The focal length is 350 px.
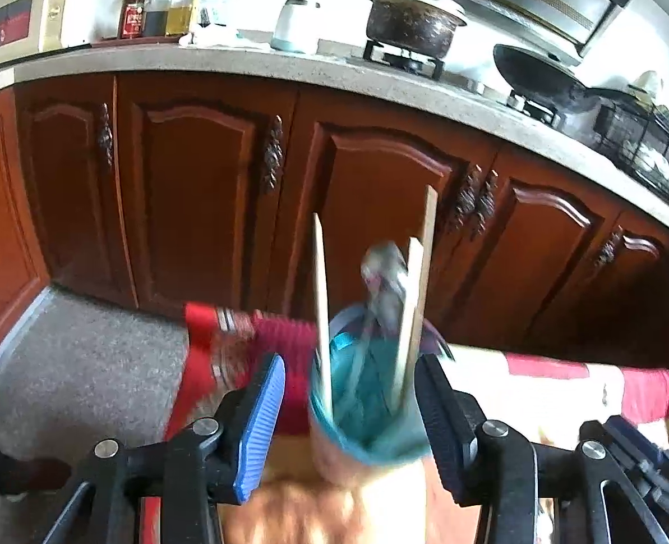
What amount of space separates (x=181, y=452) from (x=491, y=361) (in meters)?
0.39

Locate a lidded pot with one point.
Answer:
(414, 24)

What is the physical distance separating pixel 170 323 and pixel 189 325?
765 mm

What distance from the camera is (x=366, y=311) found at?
0.894ft

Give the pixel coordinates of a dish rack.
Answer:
(649, 138)

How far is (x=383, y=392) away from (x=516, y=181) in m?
0.58

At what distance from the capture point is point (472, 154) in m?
0.62

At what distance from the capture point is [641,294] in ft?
2.55

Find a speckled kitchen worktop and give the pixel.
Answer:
(252, 63)

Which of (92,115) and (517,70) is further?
(517,70)

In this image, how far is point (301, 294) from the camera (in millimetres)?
865

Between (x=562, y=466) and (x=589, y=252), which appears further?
(x=589, y=252)

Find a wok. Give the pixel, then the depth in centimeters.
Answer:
[543, 77], 64.5 centimeters

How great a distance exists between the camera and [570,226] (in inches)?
26.96

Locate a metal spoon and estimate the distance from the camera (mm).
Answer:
(385, 273), 268 mm

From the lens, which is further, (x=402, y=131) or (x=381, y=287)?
(x=402, y=131)

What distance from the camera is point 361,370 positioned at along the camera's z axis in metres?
0.28

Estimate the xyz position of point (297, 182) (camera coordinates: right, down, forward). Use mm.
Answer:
(-76, -181, 687)

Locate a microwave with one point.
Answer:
(33, 18)

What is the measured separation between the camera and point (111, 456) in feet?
0.20

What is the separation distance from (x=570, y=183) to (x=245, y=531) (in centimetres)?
83.0

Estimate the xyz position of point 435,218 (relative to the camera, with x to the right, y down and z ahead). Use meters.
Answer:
(0.216, -0.116, 0.713)

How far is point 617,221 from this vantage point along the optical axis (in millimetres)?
656
